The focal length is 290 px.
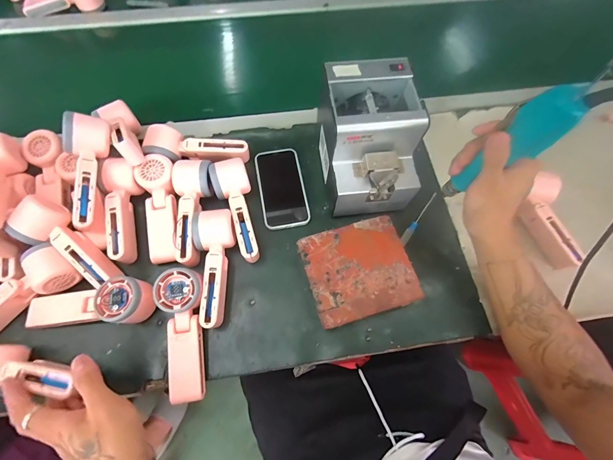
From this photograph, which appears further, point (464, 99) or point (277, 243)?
point (464, 99)

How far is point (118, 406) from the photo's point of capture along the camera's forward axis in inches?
11.86

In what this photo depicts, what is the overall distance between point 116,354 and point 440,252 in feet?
1.652

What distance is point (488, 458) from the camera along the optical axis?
0.452 metres

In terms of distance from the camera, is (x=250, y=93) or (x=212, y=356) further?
(x=250, y=93)

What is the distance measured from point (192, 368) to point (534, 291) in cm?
44.5

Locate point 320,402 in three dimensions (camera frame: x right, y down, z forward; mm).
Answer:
(25, 307, 515)

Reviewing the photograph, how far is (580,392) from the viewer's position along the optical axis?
1.120 feet

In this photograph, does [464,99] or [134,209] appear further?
[464,99]

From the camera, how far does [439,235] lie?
47.5 centimetres

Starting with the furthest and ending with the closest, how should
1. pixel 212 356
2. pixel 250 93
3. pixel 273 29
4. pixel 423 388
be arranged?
pixel 250 93, pixel 273 29, pixel 423 388, pixel 212 356

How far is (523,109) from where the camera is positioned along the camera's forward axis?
11.11 inches

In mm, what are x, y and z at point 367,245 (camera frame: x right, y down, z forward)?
(87, 22, 417)

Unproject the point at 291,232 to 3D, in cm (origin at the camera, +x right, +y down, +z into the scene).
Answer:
(-2.5, 0.4, 46.8)

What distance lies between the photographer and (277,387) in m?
0.554

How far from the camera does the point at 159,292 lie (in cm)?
37.6

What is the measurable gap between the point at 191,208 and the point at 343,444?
1.438ft

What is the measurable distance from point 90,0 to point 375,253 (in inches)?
32.90

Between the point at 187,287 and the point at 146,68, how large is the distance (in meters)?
1.399

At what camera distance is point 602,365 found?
1.124 ft

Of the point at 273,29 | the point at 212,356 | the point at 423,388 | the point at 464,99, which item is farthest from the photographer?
the point at 273,29

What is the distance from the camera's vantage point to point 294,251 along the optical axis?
45.1cm

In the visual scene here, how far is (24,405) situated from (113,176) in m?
0.298
